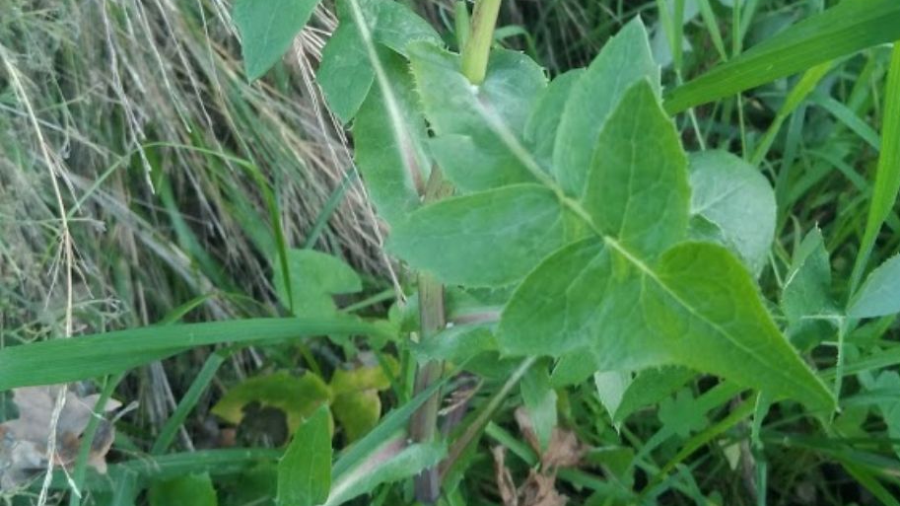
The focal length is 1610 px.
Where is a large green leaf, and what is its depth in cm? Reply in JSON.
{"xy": [618, 235], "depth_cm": 24.6}
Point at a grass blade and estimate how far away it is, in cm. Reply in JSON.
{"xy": [810, 43], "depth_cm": 28.7}
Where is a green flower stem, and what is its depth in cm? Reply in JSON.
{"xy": [443, 189], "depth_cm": 31.2}
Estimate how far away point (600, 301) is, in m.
0.249
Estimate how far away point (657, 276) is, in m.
0.241
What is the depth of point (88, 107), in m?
0.392
